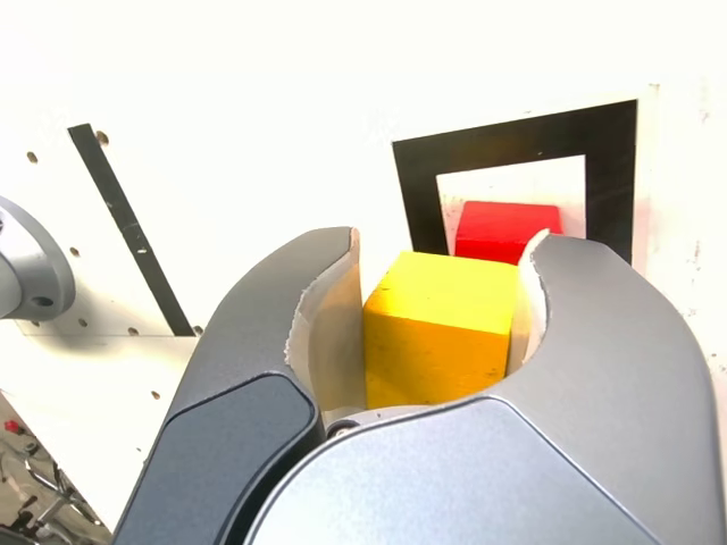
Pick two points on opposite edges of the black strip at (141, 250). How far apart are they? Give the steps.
Actual size ~ 14.9 cm
Edges: (77, 126), (185, 335)
Apparent size = sqrt((185 - 77)**2 + (335 - 126)**2) = 235 px
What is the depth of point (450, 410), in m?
0.060
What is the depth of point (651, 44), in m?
0.157
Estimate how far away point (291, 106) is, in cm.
20.9
